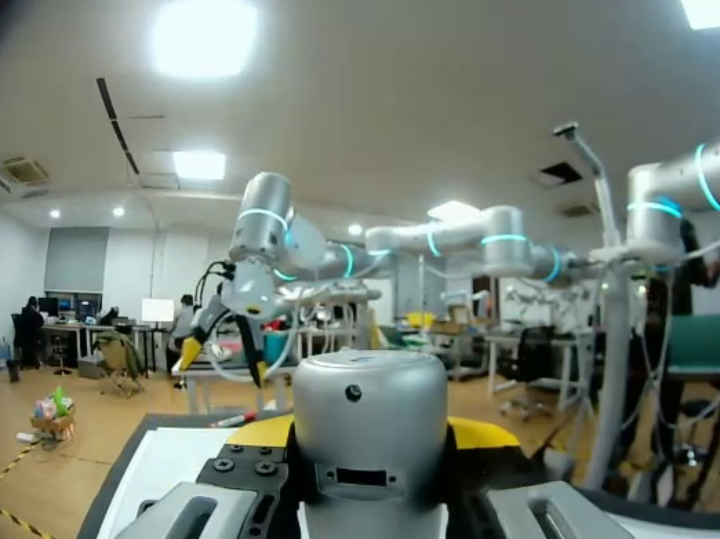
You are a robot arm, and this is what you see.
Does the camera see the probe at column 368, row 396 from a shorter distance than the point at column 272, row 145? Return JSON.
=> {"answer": true}
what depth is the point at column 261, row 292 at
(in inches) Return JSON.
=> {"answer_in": 17.2}
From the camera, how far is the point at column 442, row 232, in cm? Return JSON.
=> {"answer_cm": 78.6}
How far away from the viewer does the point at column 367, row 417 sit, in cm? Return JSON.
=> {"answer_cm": 6.9}
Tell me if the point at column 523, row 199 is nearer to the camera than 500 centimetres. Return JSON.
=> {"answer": true}
